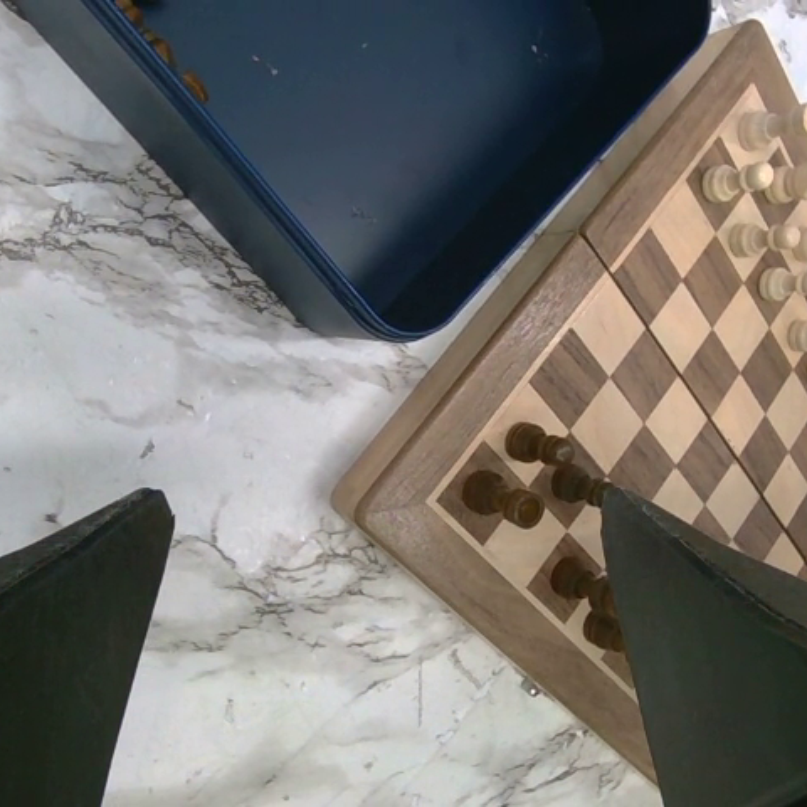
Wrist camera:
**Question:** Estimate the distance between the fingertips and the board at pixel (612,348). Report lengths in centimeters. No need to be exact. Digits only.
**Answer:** 19

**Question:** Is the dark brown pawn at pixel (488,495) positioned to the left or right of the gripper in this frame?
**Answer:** right

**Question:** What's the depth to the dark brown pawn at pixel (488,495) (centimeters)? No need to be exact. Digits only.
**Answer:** 27

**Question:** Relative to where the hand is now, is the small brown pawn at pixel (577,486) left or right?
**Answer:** right

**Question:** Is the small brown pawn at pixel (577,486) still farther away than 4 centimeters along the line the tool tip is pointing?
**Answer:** yes

